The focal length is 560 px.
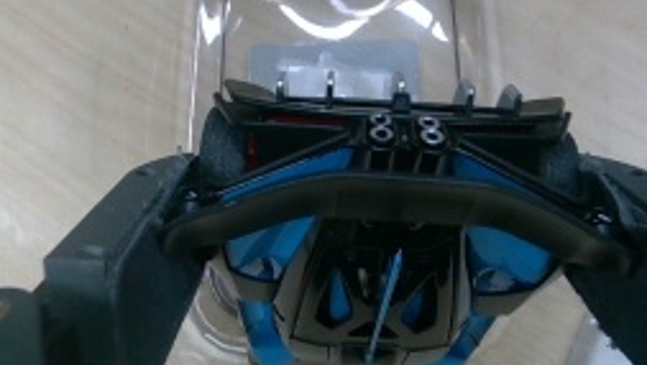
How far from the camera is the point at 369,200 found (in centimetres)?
7.8

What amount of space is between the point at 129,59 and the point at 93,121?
30 millimetres

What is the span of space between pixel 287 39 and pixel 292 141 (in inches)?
5.99

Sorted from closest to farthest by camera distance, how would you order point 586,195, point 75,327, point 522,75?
point 75,327 < point 586,195 < point 522,75

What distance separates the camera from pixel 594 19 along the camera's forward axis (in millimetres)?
236

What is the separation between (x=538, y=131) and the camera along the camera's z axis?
0.095 metres

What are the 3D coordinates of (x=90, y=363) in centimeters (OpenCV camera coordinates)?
(-2.8, 2.2, 6.9)

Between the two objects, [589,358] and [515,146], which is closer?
[515,146]

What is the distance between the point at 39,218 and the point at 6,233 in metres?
0.014

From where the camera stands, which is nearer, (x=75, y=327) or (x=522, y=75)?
(x=75, y=327)

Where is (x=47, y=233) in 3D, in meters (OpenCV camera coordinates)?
(-0.111, 0.020, 0.227)

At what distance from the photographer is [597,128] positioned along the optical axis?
0.744 feet

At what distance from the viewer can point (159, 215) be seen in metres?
0.080

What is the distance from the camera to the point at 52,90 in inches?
9.35

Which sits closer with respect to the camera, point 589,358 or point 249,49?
point 589,358

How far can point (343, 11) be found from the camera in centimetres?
23.9

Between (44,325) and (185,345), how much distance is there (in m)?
0.162

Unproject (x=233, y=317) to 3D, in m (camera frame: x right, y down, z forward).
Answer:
(-0.034, 0.052, 0.219)

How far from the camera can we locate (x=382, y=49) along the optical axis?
235 millimetres

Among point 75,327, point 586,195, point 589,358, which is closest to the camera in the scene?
point 75,327

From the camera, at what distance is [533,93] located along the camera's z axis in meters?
0.230

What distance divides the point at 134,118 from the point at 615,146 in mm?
200
